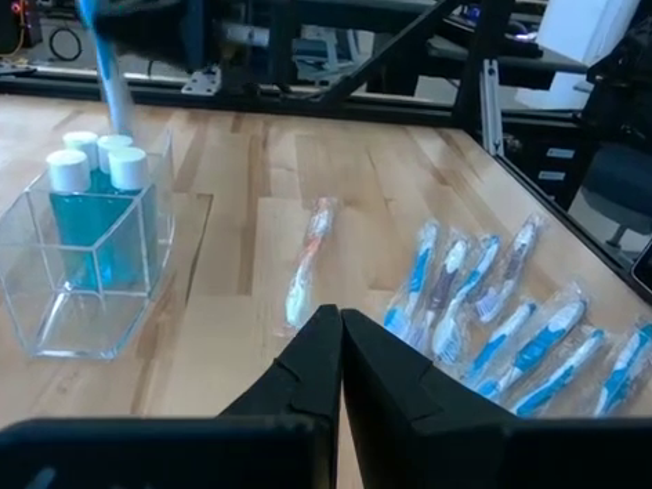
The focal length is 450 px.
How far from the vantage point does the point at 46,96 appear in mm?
676

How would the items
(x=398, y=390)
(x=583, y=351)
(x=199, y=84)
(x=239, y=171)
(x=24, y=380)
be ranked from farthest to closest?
1. (x=199, y=84)
2. (x=239, y=171)
3. (x=583, y=351)
4. (x=24, y=380)
5. (x=398, y=390)

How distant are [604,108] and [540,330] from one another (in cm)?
59.7

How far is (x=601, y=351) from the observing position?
1.067 feet

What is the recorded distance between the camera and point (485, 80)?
0.703 m

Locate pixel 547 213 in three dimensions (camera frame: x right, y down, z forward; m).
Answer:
(0.250, -0.035, 0.520)

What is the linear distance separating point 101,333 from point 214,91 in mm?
531

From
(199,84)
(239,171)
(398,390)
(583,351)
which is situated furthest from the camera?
(199,84)

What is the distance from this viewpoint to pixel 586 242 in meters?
0.469

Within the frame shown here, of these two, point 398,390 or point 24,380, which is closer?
point 398,390

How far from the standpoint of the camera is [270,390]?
0.214ft

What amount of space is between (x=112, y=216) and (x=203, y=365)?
10.9cm

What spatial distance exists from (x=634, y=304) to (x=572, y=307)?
67 millimetres

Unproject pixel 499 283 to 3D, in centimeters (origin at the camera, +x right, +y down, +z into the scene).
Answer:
(14.3, 3.3, 37.9)

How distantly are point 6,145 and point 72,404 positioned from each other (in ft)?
1.382

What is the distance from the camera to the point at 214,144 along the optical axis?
0.591 meters

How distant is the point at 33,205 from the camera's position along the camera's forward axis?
25.9cm

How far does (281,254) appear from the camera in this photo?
38.4 centimetres

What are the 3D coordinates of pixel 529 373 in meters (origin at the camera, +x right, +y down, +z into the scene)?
(0.133, 0.085, 0.300)

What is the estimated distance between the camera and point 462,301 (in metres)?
0.352

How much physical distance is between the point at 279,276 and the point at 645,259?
305 millimetres

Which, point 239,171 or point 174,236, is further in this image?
point 239,171

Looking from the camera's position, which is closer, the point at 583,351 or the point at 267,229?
the point at 583,351
